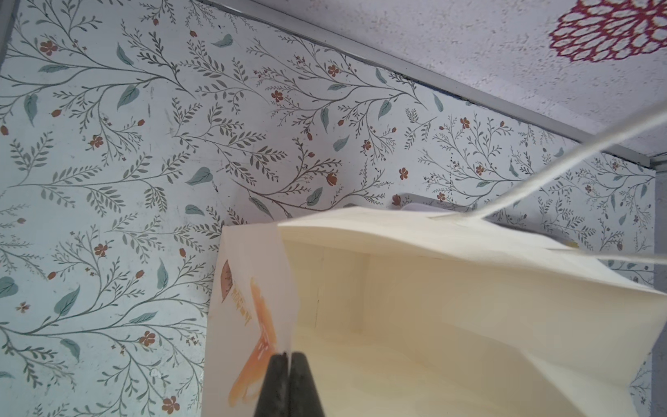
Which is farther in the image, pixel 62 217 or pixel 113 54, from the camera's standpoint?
pixel 113 54

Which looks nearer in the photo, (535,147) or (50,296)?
(50,296)

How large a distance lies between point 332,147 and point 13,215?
372mm

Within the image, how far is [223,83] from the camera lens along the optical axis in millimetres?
334

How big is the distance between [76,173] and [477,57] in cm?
57.6

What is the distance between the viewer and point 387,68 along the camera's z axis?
0.446 meters

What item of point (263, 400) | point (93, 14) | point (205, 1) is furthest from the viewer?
point (205, 1)

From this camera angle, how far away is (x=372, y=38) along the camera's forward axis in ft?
1.438

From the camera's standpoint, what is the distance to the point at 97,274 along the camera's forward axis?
26.3cm

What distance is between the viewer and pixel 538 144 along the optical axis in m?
0.563

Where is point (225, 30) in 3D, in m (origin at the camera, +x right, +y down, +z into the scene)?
(-0.141, -0.216, 0.340)

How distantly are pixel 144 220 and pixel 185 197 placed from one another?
0.052 metres

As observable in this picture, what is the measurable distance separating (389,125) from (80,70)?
15.73 inches

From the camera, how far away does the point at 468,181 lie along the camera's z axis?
48.9 cm

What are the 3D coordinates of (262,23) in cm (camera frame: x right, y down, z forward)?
(-9.8, -23.2, 36.1)

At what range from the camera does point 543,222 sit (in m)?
0.553

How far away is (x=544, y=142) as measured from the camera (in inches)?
22.43

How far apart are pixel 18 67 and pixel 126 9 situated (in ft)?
0.431

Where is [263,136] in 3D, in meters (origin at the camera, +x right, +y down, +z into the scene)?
(-0.094, -0.088, 0.351)

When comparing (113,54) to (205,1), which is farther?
(205,1)

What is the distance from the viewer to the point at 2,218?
0.753 feet

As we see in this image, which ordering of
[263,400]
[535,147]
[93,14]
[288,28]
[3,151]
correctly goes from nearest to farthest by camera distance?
[263,400]
[3,151]
[93,14]
[288,28]
[535,147]

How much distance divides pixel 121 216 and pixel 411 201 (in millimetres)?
389
